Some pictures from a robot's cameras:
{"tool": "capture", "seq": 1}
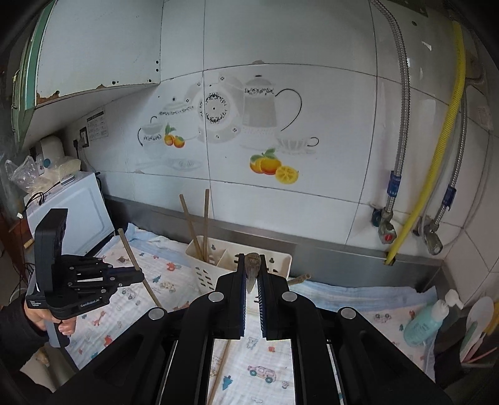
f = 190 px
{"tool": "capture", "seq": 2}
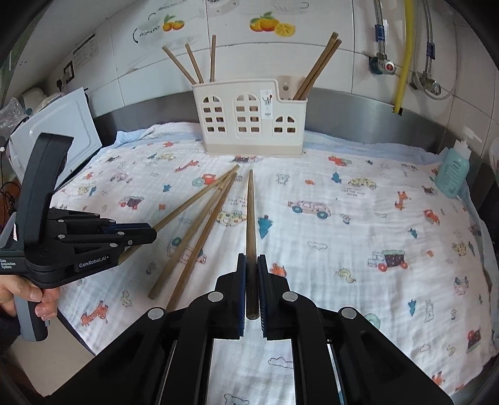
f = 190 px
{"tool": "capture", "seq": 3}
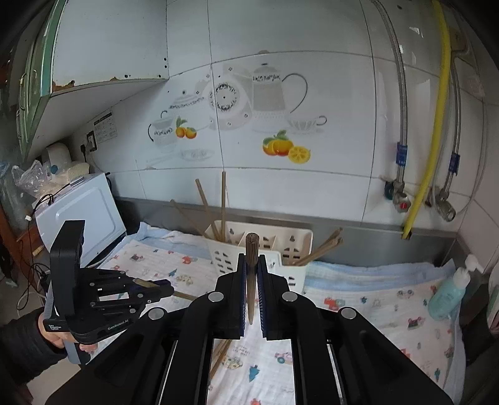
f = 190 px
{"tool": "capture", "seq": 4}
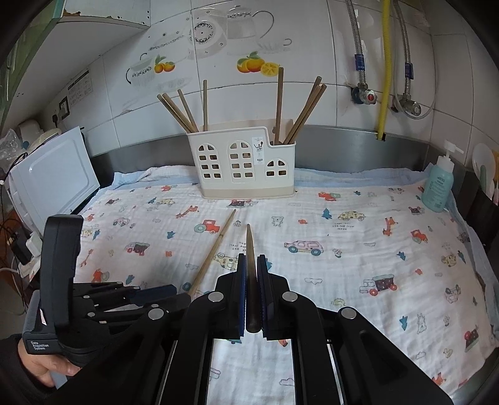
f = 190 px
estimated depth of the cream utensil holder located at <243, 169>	34.2 cm
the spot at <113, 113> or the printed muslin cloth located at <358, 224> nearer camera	The printed muslin cloth located at <358, 224>
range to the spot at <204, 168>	35.6 cm
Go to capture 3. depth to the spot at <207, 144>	42.5 cm
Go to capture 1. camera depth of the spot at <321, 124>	29.5 cm
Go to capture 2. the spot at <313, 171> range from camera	29.6 cm
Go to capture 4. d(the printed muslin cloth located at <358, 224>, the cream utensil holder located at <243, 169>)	22.5 cm
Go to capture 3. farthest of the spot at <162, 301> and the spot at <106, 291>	The spot at <162, 301>
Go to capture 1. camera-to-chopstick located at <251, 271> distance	12.1 cm
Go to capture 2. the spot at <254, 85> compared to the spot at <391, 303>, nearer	The spot at <391, 303>
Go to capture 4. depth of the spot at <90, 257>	27.2 cm
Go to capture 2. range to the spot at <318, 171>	29.7 cm
